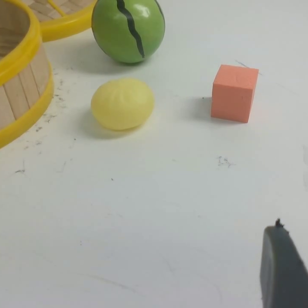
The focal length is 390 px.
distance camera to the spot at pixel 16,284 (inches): 9.2
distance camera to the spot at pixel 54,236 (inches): 10.2
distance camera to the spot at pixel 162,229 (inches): 10.2
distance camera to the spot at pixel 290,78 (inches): 15.3
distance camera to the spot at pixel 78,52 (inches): 17.8
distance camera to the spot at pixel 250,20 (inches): 19.4
